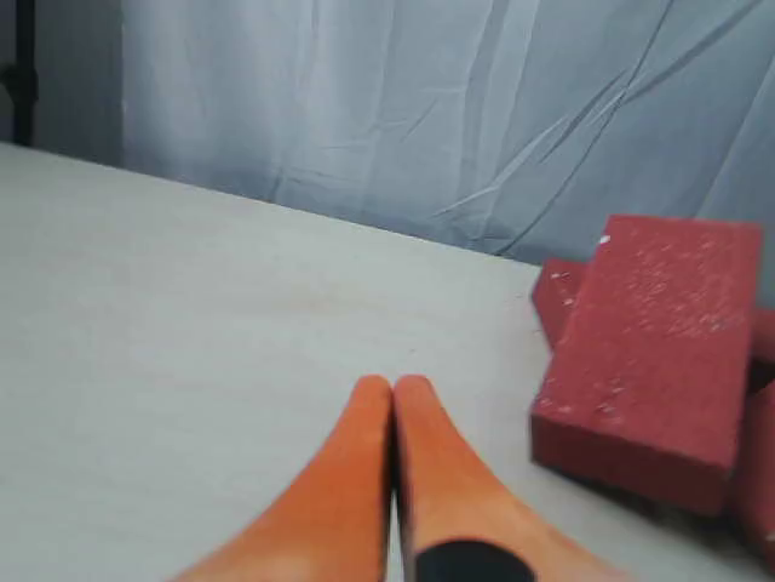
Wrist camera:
The left/right displacement of the outer tilted brick relative to the tool tip is 7.2 in right.
